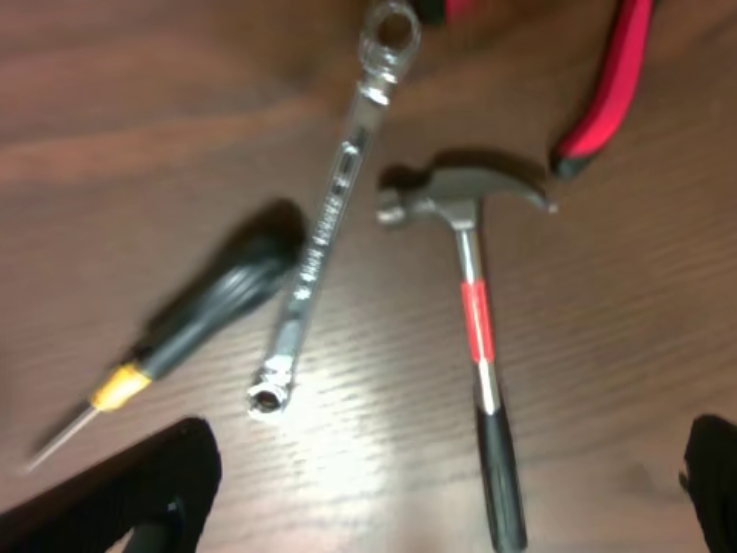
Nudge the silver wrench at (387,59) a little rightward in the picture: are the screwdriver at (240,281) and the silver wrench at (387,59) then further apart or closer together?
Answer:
Further apart.
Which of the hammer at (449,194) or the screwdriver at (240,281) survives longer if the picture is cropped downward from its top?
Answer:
The screwdriver.
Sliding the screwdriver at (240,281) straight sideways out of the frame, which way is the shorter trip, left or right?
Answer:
Left.
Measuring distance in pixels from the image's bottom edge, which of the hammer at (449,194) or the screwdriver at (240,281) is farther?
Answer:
The hammer.
